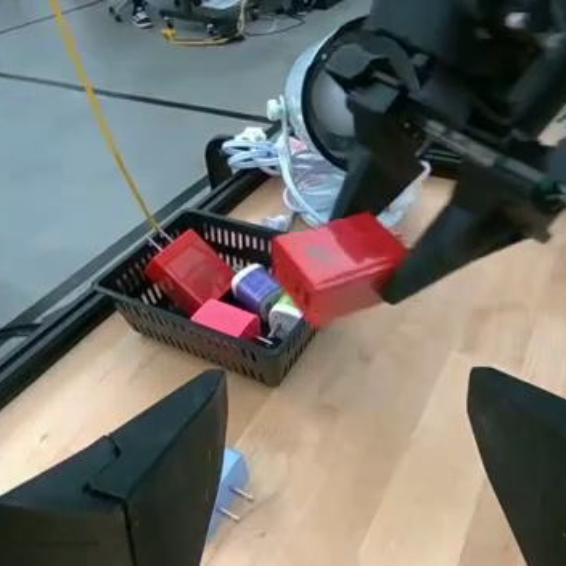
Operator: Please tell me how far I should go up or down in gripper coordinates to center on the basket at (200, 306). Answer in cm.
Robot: Down 8.3 cm
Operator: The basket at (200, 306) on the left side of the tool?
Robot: Yes
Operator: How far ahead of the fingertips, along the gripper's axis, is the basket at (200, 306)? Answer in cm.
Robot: Approximately 26.1 cm
